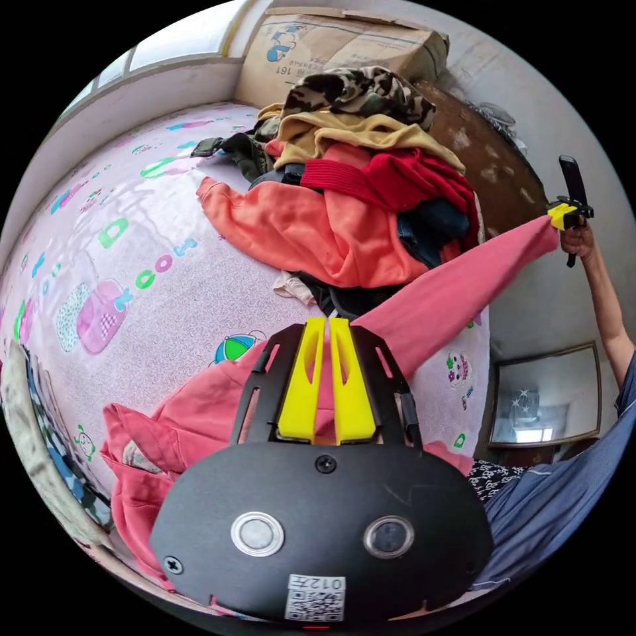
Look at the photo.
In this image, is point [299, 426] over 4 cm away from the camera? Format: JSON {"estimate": true}
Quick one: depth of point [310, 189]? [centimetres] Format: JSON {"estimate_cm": 29.1}
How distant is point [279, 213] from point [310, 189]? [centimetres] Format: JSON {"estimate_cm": 7.5}
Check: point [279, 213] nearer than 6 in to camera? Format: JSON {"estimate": false}
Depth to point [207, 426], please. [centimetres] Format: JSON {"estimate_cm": 18.2}
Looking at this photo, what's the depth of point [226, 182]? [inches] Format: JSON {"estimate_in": 14.6}
